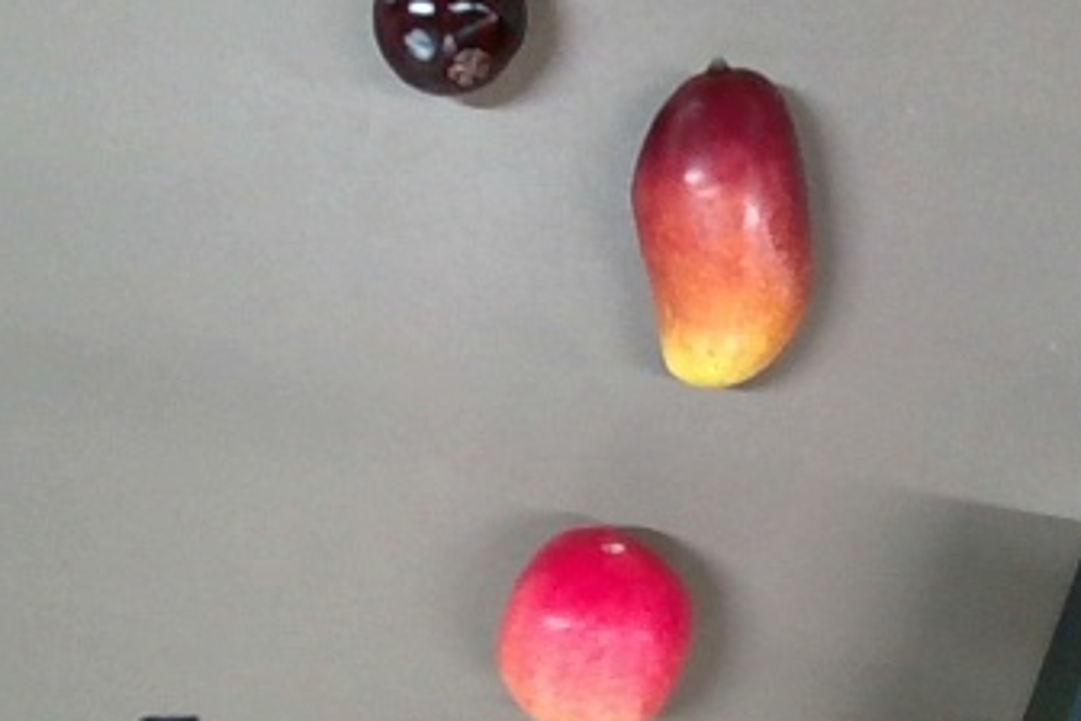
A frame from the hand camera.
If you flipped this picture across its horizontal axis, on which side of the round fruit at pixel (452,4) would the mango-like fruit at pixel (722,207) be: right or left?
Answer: right
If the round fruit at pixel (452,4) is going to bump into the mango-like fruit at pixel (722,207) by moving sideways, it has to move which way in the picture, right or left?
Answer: right
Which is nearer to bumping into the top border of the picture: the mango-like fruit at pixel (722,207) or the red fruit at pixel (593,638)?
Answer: the mango-like fruit
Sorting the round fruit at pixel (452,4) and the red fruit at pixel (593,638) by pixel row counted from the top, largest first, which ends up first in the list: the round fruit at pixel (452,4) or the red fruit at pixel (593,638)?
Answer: the red fruit
